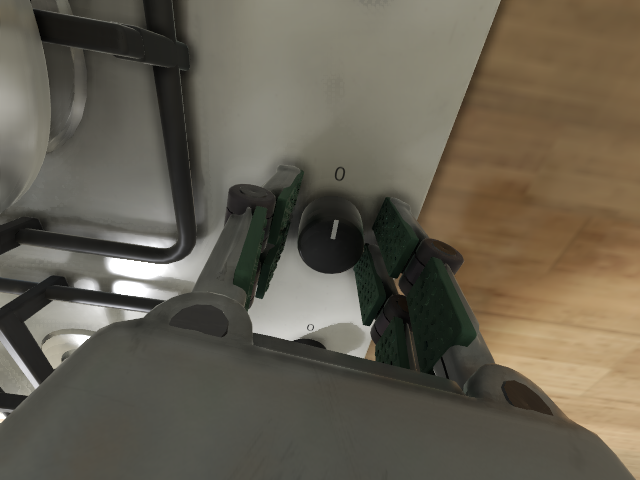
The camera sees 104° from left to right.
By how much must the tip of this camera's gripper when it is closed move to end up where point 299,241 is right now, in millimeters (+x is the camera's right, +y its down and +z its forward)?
(-16, 1, -5)

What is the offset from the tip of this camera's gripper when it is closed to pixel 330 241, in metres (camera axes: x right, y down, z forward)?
(0.000, 0.001, -0.006)

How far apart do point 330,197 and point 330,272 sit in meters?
0.041

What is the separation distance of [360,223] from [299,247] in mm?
34

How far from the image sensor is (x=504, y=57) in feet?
0.367

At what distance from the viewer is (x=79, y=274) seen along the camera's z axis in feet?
0.582

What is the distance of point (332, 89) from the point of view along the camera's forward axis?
0.115m

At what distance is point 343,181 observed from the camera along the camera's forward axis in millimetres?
136

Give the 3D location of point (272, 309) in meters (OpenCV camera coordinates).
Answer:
(-0.035, 0.052, 0.186)

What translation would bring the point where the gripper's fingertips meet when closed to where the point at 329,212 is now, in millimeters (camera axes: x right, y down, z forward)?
(-1, -13, -8)

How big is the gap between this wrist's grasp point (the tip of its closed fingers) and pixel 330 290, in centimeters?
5.8

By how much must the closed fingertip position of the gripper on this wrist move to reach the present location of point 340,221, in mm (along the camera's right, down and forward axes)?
(4, -8, -11)

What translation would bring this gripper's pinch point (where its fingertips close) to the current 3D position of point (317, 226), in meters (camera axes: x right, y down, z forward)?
(-0.007, -0.006, -0.010)

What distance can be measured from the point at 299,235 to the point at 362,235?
31 mm

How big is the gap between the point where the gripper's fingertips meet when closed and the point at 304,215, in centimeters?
1.9

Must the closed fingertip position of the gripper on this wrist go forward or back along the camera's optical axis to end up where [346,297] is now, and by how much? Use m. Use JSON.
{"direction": "forward", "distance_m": 0.048}

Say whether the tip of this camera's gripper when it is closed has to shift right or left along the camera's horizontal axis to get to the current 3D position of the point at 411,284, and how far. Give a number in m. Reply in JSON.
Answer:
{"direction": "right", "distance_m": 0.029}

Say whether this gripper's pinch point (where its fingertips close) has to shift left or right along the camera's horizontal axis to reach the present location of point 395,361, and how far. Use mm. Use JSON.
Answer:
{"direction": "right", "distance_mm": 20}

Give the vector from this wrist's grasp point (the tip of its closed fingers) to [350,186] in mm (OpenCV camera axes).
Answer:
(11, -29, 9)

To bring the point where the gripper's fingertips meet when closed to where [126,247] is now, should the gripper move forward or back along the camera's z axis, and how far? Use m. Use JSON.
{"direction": "forward", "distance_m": 0.018}
